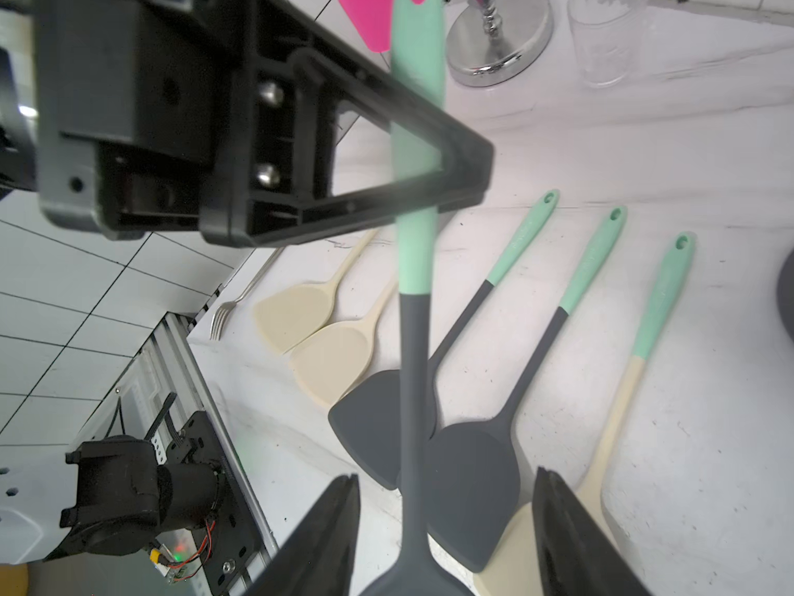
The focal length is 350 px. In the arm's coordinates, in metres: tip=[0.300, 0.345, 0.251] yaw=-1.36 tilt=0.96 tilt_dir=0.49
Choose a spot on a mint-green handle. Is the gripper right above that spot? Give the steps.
Mint-green handle: at (600, 244)
Spot straight below the gripper: (545, 478)
Error right in the picture ≈ 0.074 m
Error up in the picture ≈ 0.189 m
Picture right, in the arm's axes = (cos(yaw), sin(yaw)) = (cos(-1.36), sin(-1.36)) = (0.209, -0.978)
Picture up, in the arm's axes = (-sin(yaw), cos(yaw)) = (0.978, 0.209)
Move = error right × picture right + error up × picture up = 0.074 × (0.209, -0.978) + 0.189 × (0.978, 0.209) = (0.200, -0.033) m
New position = tip + move = (0.300, 0.345) + (0.200, -0.033) = (0.500, 0.312) m
Length of the move = √(0.200² + (-0.033)²) = 0.203 m
Lined up (within 0.02 m)? 0.203 ≥ 0.02, so no
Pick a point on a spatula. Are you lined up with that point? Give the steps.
Spatula: at (507, 583)
Spot straight below the gripper: (545, 478)
Error right in the picture ≈ -0.032 m
Error up in the picture ≈ -0.065 m
Picture right, in the arm's axes = (cos(yaw), sin(yaw)) = (cos(-1.36), sin(-1.36)) = (0.209, -0.978)
Picture up, in the arm's axes = (-sin(yaw), cos(yaw)) = (0.978, 0.209)
Move = error right × picture right + error up × picture up = -0.032 × (0.209, -0.978) + (-0.065) × (0.978, 0.209) = (-0.070, 0.018) m
New position = tip + move = (0.300, 0.345) + (-0.070, 0.018) = (0.230, 0.363) m
Length of the move = √((-0.070)² + 0.018²) = 0.072 m
Lined up (within 0.02 m)? 0.072 ≥ 0.02, so no
